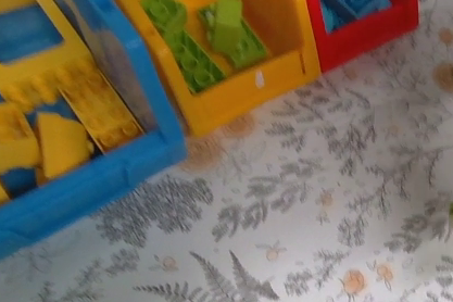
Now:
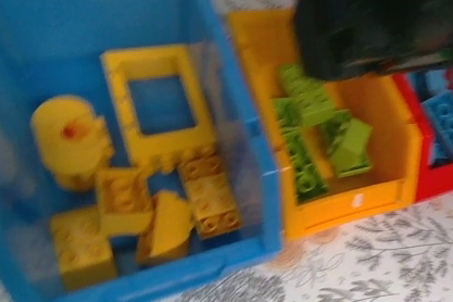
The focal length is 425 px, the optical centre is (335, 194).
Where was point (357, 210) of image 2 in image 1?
[264, 90]
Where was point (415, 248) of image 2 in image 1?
[338, 120]
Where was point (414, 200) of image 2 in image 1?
[321, 69]
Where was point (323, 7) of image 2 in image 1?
out of view
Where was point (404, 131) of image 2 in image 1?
out of view
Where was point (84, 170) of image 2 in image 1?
out of view
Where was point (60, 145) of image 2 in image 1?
out of view
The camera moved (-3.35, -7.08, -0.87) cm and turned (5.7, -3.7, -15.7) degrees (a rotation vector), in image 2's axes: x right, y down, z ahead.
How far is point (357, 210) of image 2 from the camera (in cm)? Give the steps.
In image 1: (264, 90)
Lens distortion: small
With the camera's turn undone = (264, 90) rotated by (-5.7, 3.7, 15.7) degrees = (317, 123)
Parallax in y = 123 - 210 = -87 px
Pixels from centre = 123 - 194 = -71 px
Depth = (focal length · move down - pixels from centre · move ahead) / parallax = (425 · (-7.08) - (-71) · (-0.87)) / (-87) = (-3009 - 61.77) / (-87) = -3070.77 / (-87) = 35.3 cm
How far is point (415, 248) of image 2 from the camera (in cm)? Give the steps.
In image 1: (338, 120)
Lens distortion: small
With the camera's turn undone = (338, 120) rotated by (-5.7, 3.7, 15.7) degrees = (379, 170)
Parallax in y = 170 - 248 = -78 px
Pixels from centre = 170 - 194 = -24 px
Depth = (focal length · move down - pixels from centre · move ahead) / parallax = (425 · (-7.08) - (-24) · (-0.87)) / (-78) = (-3009 - 20.88) / (-78) = -3029.88 / (-78) = 38.8 cm
